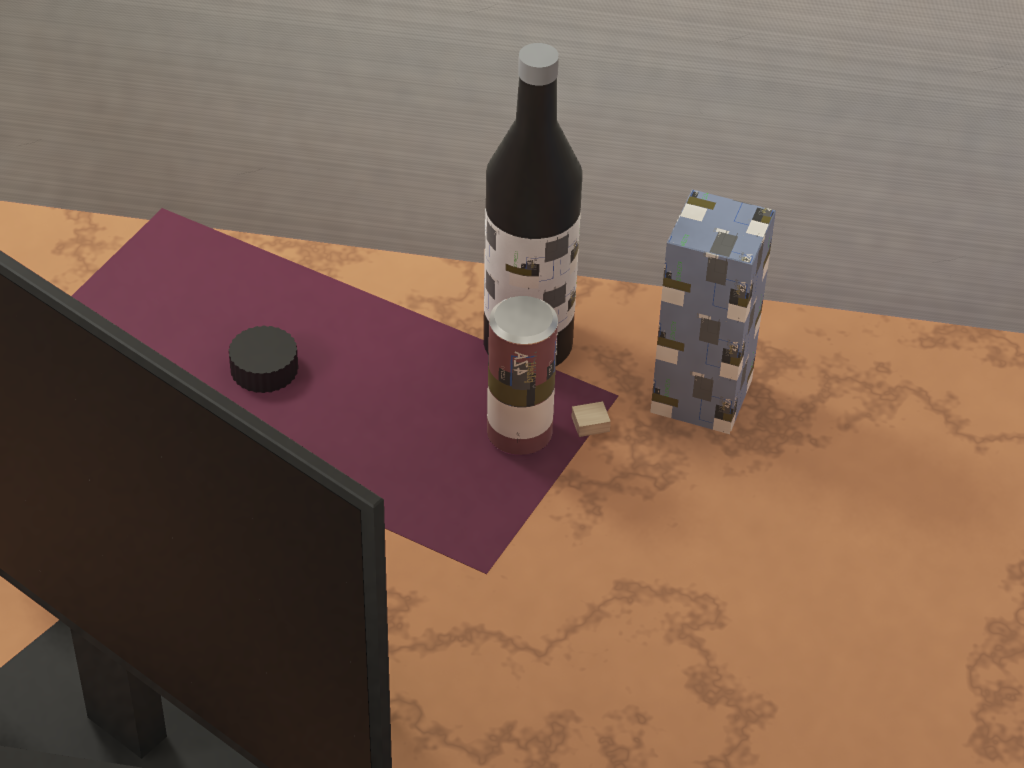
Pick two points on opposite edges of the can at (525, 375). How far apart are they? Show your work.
Actual span ~ 5.1 cm
Edge pixels: (488, 374), (554, 376)
Span in pixels = sqrt((554 - 488)**2 + (376 - 374)**2) = 66 px
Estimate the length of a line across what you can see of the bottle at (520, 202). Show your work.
Actual span ~ 7.4 cm
Edge pixels: (486, 200), (580, 206)
Span in pixels = sqrt((580 - 486)**2 + (206 - 200)**2) = 94 px
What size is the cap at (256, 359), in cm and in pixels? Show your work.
Actual span ~ 5.6 cm
Edge pixels: (229, 359), (297, 359)
Span in pixels = 297 - 229 = 68 px
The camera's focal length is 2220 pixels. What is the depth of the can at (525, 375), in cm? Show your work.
Depth = focal length * actual span / span in pixels = 2220 * 5.1 / 66 = 171.5 cm
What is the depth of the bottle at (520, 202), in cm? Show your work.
Depth = focal length * actual span / span in pixels = 2220 * 7.4 / 94 = 174.8 cm
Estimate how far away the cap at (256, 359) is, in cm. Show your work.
Depth = focal length * actual span / span in pixels = 2220 * 5.6 / 68 = 182.8 cm
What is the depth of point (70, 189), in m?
2.401
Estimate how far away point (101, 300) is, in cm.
190.6
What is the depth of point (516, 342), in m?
1.695
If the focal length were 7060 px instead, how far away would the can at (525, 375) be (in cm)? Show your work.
Depth = focal length * actual span / span in pixels = 7060 * 5.1 / 66 = 545.5 cm
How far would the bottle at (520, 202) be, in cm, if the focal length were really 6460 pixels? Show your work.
Depth = focal length * actual span / span in pixels = 6460 * 7.4 / 94 = 508.6 cm
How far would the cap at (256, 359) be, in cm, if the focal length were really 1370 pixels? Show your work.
Depth = focal length * actual span / span in pixels = 1370 * 5.6 / 68 = 112.8 cm
